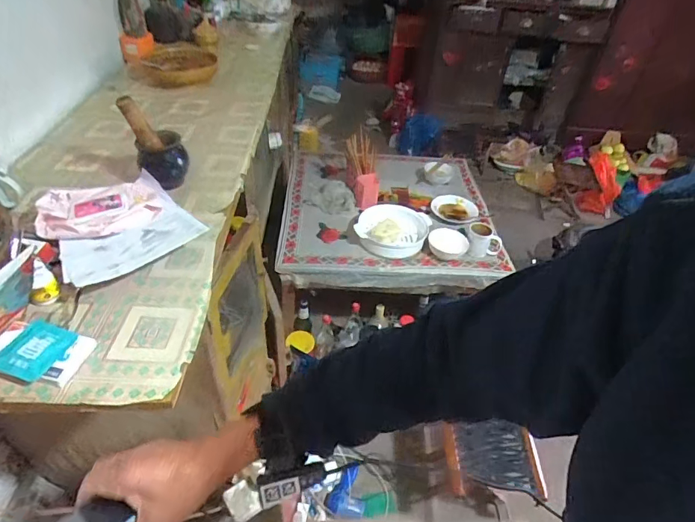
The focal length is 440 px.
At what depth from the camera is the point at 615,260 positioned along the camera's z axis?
0.226m

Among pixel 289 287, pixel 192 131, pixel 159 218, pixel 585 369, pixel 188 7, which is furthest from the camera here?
pixel 188 7

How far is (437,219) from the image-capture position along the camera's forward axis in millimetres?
1598

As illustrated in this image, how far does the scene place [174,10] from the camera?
5.103 ft

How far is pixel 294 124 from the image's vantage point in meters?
2.371

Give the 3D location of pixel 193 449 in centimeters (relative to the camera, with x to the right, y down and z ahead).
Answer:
(-15.1, 18.4, 42.6)

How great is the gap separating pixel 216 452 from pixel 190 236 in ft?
1.300

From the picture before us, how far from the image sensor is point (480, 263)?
56.78 inches

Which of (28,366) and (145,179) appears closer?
(28,366)

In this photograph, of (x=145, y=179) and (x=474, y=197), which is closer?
(x=145, y=179)

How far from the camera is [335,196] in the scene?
63.10 inches

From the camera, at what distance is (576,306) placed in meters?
0.255

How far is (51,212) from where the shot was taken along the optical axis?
0.758 meters

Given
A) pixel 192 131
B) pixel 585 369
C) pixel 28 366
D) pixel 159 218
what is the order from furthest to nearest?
1. pixel 192 131
2. pixel 159 218
3. pixel 28 366
4. pixel 585 369

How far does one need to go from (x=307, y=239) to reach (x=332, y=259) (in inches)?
5.19

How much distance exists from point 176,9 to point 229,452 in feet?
5.425

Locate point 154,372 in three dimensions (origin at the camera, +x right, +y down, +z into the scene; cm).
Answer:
(-26.0, 15.0, 58.8)

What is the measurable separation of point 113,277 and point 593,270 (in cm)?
63.5

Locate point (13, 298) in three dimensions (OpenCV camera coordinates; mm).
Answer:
(-447, 51, 584)

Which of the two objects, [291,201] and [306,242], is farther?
[291,201]

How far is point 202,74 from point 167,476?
116.8 centimetres

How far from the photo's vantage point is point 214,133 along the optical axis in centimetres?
111.8

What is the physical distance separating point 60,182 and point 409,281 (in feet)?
3.212
